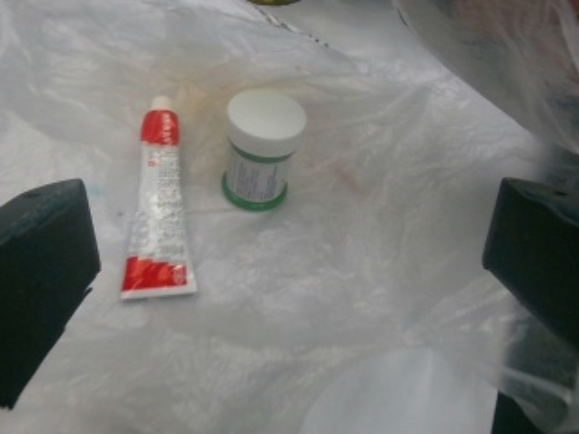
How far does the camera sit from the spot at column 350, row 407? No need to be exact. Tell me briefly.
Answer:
It's about 17 centimetres away.
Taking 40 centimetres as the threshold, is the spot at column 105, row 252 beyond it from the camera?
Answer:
No.
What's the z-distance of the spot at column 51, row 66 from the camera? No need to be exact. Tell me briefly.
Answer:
25 centimetres from the camera.
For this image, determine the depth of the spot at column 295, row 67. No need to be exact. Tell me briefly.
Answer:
31 centimetres or so.
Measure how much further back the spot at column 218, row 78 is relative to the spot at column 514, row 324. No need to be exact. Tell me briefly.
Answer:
Looks like 8 centimetres.
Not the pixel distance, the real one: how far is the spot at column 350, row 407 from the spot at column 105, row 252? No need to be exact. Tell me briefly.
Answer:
Roughly 13 centimetres in a straight line.
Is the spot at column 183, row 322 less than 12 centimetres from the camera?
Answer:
No.
